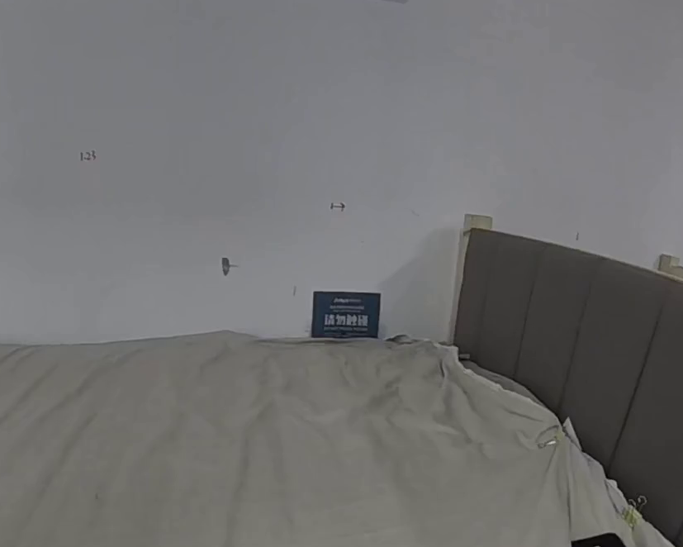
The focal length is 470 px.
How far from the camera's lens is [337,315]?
4.017ft

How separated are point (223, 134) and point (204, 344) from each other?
0.509m

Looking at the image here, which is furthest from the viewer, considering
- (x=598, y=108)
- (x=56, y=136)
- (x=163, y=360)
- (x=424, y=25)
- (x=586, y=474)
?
(x=598, y=108)

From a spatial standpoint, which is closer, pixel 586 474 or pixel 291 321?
pixel 586 474

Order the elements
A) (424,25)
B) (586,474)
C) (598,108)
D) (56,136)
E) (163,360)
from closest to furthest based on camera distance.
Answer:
(586,474), (163,360), (56,136), (424,25), (598,108)

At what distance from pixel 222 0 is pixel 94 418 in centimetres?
100.6

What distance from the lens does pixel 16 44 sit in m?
0.934

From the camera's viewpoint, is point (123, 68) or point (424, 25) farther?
point (424, 25)

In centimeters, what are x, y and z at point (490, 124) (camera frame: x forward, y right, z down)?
(123.7, 41.3, -41.3)

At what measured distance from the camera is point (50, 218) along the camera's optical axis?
3.350 feet

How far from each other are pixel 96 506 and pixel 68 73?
3.384 feet

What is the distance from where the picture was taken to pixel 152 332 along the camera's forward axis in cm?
112.0

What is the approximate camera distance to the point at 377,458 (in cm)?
60.6

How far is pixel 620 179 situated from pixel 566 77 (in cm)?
35.2

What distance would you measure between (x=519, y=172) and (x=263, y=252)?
0.744 m

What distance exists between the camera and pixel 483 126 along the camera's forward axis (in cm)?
123.3

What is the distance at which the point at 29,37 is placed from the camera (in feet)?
3.083

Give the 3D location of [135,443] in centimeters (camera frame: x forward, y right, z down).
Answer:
(57.7, -28.4, 23.2)

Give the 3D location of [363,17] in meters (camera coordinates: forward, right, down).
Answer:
(1.124, 0.086, -0.657)

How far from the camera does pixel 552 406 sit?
2.430 ft

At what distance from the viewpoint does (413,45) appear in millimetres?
1161

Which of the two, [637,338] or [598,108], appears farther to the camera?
[598,108]

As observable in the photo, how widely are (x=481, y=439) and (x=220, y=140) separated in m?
0.864
